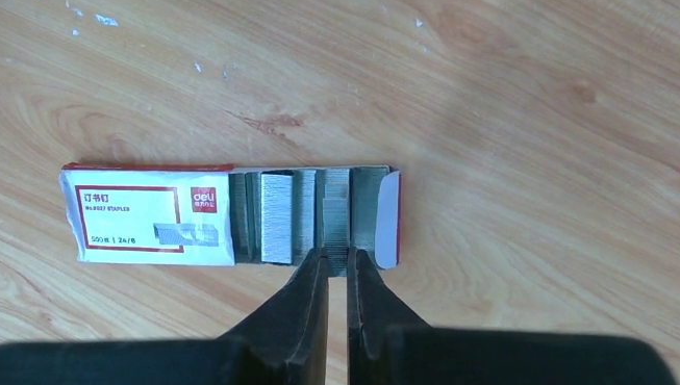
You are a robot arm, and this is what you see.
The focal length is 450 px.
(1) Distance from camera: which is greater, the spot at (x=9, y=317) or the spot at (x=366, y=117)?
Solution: The spot at (x=9, y=317)
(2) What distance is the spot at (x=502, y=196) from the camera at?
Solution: 17.2 centimeters
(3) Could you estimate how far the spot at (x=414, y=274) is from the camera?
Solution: 18.3 centimeters
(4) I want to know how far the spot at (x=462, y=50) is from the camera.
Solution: 16.0 centimeters
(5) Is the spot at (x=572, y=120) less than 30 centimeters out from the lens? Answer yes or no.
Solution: Yes
